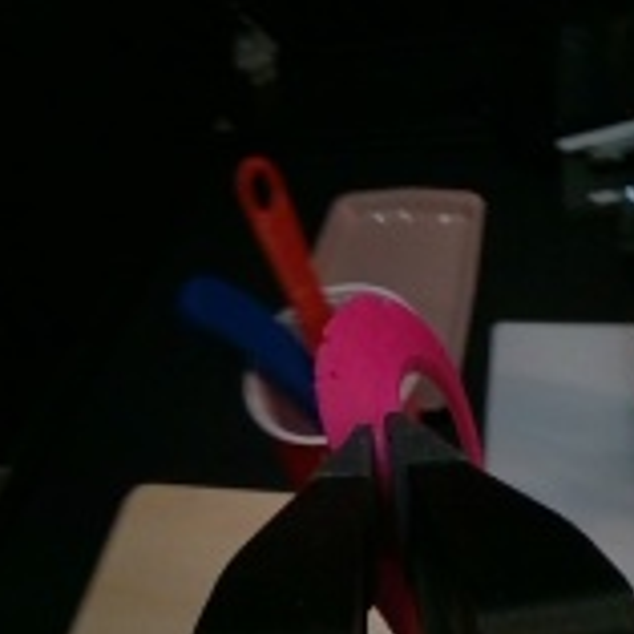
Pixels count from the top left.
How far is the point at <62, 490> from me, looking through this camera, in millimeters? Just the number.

541

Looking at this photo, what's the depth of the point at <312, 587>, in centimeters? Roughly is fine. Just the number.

8

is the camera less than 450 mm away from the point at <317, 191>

no

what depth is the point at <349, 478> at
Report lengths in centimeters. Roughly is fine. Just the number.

11

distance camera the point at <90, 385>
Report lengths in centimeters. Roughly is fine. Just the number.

61

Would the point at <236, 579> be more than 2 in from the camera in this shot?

yes

